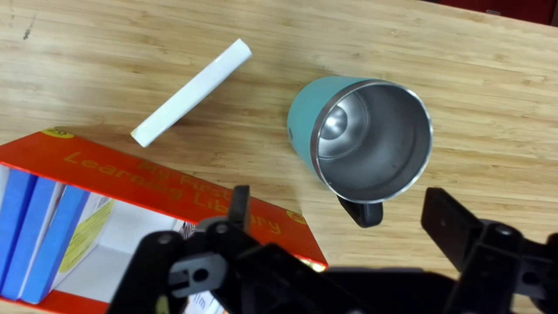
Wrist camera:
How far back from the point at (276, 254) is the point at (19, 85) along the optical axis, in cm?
19.4
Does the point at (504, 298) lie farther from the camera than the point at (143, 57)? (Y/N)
N
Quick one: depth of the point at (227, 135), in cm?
32.8
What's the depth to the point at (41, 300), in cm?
24.8
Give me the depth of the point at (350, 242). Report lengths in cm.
38.3
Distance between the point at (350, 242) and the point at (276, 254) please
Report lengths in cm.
31.0
